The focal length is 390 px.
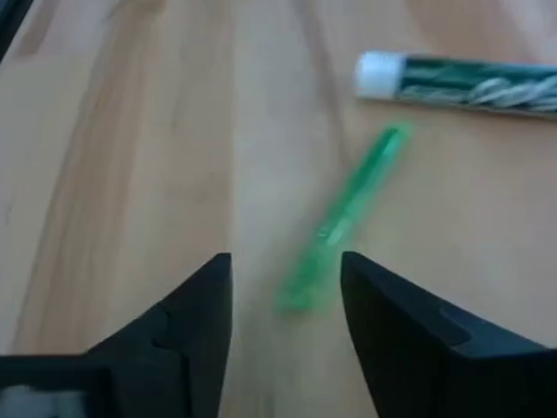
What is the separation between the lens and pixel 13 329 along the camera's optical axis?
126 mm

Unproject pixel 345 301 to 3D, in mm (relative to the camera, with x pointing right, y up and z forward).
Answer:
(18, -25, 104)

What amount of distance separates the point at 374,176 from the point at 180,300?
87mm

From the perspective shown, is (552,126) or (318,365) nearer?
(318,365)

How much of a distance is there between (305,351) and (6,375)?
9.1 cm

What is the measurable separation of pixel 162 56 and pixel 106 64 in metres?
0.031

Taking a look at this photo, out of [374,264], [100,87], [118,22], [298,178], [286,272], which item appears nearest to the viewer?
[374,264]

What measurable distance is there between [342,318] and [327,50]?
12.8 cm

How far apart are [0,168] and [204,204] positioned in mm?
101

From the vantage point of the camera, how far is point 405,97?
0.509 ft

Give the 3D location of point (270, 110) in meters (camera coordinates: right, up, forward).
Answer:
(-0.004, 0.043, 0.168)

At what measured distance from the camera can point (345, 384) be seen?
0.108 m

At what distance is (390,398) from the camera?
0.261 feet

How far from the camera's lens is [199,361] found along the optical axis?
0.214 ft

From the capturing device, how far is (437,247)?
127 millimetres

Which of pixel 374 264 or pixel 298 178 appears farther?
pixel 298 178

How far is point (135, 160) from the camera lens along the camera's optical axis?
0.161 m

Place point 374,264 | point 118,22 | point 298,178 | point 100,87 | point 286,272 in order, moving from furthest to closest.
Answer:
1. point 118,22
2. point 100,87
3. point 298,178
4. point 286,272
5. point 374,264

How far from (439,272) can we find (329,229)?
0.036 meters

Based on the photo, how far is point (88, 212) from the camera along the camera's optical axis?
5.87 inches

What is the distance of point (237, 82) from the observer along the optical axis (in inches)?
7.11

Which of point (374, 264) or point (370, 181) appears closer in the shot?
point (374, 264)

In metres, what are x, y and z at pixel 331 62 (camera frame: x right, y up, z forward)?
(0.024, 0.068, 0.181)
